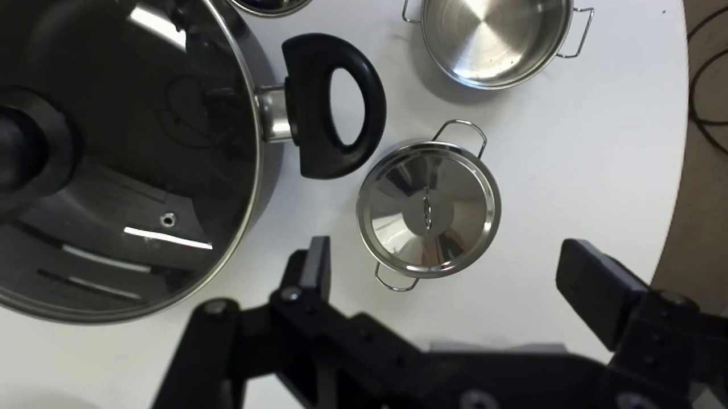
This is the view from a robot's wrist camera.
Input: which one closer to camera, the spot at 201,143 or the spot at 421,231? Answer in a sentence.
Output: The nearer one is the spot at 421,231.
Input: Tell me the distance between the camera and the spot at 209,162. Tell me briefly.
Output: 0.359 metres or so.
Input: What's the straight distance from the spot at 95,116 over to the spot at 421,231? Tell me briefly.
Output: 0.287 metres
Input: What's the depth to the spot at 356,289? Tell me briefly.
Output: Approximately 0.384 metres.
